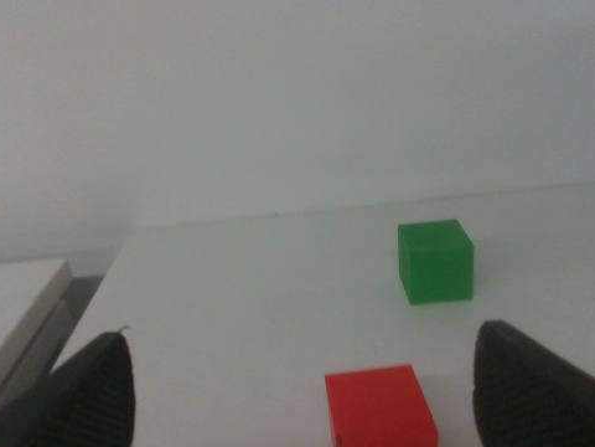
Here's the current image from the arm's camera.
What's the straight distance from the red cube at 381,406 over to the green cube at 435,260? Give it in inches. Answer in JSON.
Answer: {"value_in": 7.0}
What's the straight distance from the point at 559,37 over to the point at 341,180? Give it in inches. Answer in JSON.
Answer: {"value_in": 10.6}
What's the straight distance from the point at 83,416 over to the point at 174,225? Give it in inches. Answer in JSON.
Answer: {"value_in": 23.0}
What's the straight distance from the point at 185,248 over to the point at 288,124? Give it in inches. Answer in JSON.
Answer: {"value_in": 6.9}
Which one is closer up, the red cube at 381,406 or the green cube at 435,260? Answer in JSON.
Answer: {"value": "red cube"}
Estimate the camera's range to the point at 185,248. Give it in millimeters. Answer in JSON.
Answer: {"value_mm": 612}
